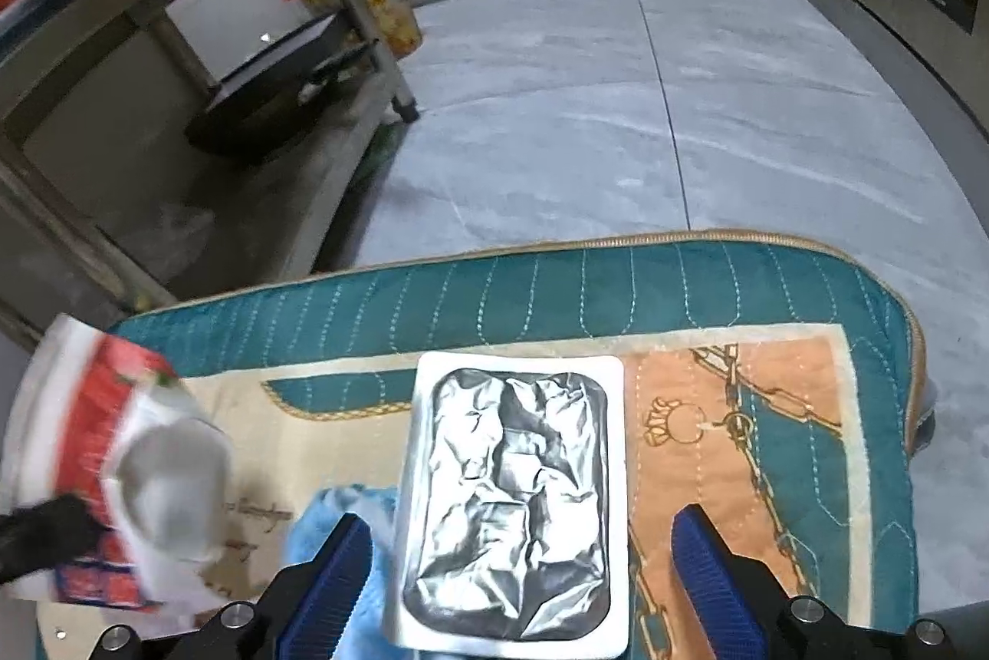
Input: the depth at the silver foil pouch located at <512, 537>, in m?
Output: 0.124 meters
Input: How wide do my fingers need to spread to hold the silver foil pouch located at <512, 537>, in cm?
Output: 6.5 centimeters
